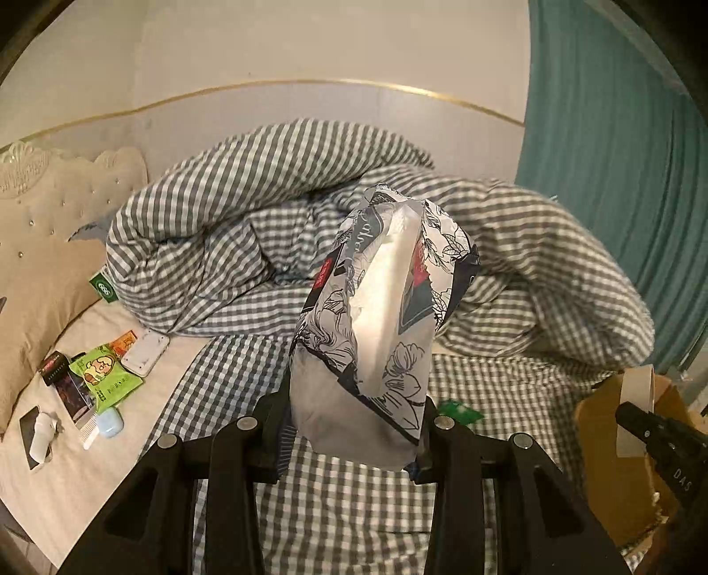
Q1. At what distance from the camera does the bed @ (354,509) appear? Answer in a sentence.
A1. Relative to the camera, the bed @ (354,509) sits at a depth of 26.4 cm.

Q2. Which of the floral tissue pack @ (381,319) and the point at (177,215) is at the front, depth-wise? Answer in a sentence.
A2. In this photo, of the floral tissue pack @ (381,319) and the point at (177,215), the one closer to the camera is the floral tissue pack @ (381,319).

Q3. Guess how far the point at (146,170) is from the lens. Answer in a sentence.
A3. Seen from the camera, the point at (146,170) lies at a depth of 111.9 cm.

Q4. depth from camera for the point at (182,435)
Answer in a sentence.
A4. The depth of the point at (182,435) is 30.6 cm.

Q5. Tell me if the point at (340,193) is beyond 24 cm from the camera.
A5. yep

